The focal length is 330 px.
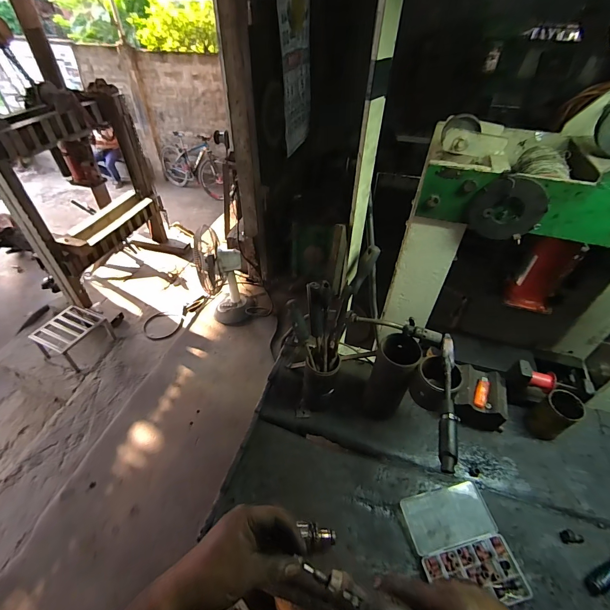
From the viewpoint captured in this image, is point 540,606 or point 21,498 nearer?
point 540,606

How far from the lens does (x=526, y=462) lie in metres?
0.774

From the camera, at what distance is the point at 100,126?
227.9 cm

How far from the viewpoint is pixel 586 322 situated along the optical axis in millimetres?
1209

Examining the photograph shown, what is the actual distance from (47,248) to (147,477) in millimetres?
1615

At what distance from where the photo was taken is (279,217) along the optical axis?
2325 mm

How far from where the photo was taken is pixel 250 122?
177.8 cm

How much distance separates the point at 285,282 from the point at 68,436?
5.444ft

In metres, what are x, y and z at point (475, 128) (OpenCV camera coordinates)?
(0.400, -0.413, 0.772)

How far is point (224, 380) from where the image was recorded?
75.86 inches

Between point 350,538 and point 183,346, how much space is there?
66.54 inches

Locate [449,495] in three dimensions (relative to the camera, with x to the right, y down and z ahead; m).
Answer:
(0.304, 0.400, 0.694)

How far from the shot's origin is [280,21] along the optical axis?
1.785 m

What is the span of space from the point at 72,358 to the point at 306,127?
7.588 feet

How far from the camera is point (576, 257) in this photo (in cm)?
97.6

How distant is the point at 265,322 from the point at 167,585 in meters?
2.000

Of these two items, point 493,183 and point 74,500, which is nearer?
point 493,183

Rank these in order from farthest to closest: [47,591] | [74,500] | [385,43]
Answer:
[74,500], [47,591], [385,43]

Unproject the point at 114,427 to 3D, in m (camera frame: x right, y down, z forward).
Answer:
(-0.967, 0.623, 1.678)

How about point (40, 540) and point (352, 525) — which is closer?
point (352, 525)

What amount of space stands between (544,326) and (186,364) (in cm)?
185.1

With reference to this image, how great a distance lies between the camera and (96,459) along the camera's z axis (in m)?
1.549

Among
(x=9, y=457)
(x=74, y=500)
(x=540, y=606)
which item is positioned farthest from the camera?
(x=9, y=457)
